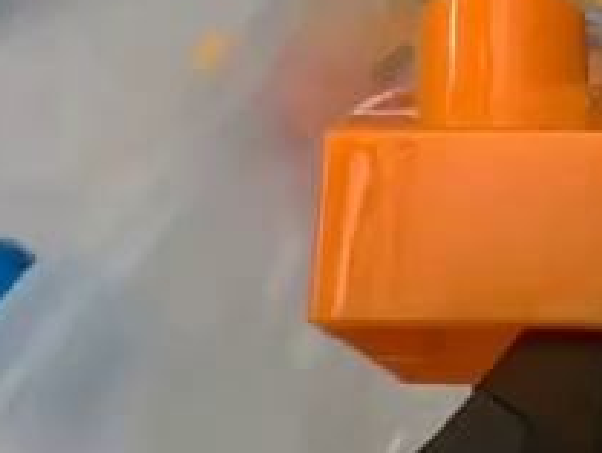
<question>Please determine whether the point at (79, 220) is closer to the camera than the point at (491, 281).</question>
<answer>Nope.</answer>
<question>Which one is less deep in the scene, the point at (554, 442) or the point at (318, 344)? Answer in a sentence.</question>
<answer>Of the point at (318, 344) and the point at (554, 442), the one nearer the lens is the point at (554, 442).</answer>
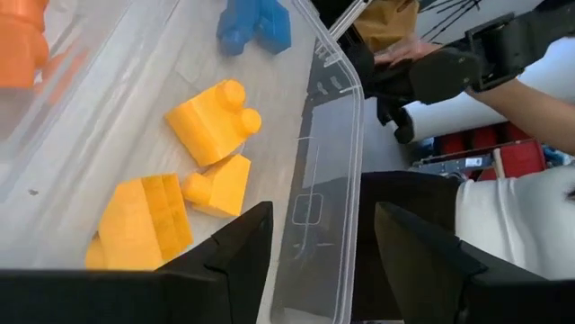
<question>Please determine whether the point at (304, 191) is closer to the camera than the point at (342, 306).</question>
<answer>Nope.</answer>
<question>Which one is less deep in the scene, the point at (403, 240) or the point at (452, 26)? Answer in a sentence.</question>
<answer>Of the point at (452, 26) and the point at (403, 240), the one nearer the lens is the point at (403, 240).</answer>
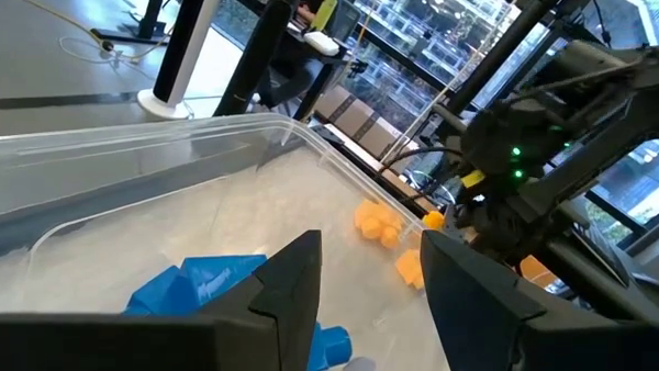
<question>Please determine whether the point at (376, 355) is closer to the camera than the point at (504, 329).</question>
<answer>Nope.</answer>
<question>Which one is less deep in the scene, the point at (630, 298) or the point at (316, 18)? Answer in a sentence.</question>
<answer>Of the point at (316, 18) and the point at (630, 298), the one nearer the lens is the point at (630, 298).</answer>
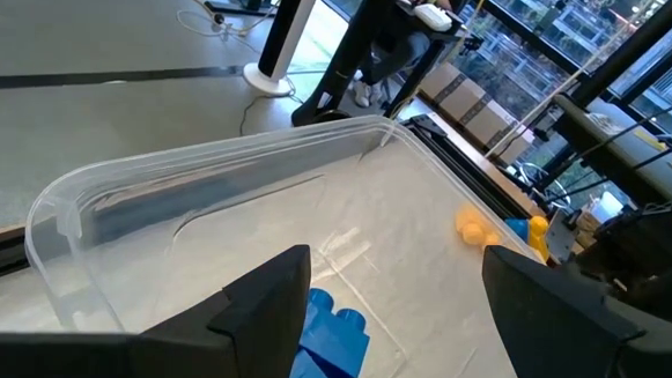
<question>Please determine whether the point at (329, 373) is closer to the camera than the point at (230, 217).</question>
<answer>Yep.</answer>
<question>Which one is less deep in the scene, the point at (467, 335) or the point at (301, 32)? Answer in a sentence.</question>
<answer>Of the point at (301, 32) and the point at (467, 335), the one nearer the lens is the point at (467, 335).</answer>
